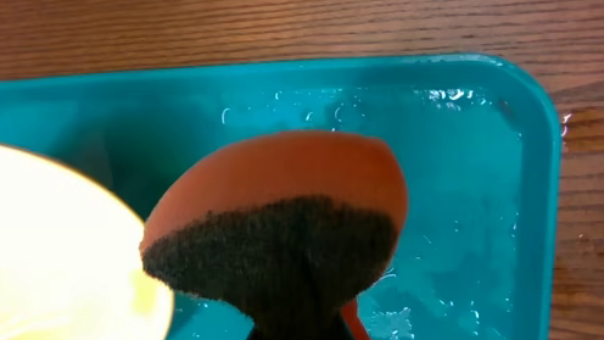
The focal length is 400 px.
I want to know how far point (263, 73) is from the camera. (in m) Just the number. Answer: 0.236
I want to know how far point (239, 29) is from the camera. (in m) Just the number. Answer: 0.246
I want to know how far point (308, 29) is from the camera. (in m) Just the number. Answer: 0.236
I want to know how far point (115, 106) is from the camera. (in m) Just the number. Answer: 0.272
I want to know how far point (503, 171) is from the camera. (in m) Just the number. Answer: 0.219
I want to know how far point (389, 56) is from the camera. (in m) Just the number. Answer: 0.217
